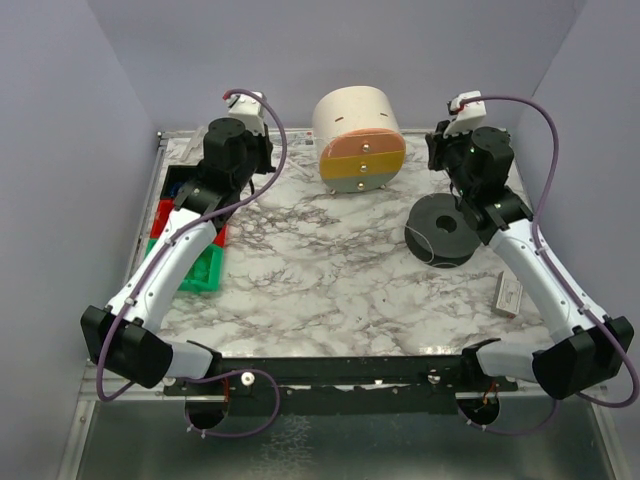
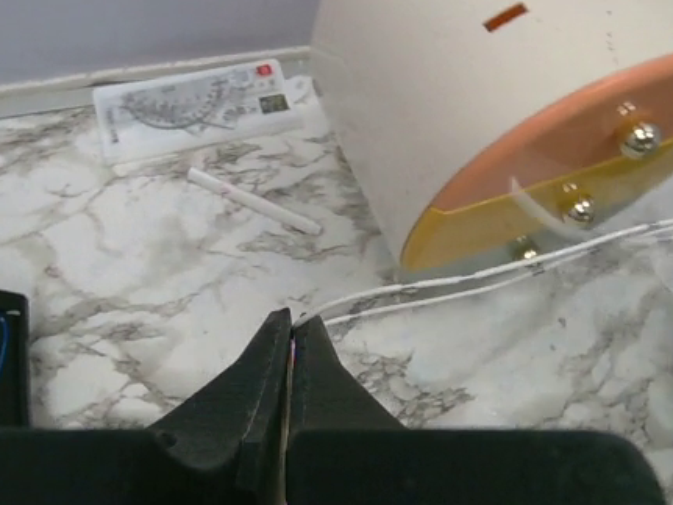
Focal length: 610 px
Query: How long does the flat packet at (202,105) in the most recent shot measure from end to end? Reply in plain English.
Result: Looks like 17.3 cm.
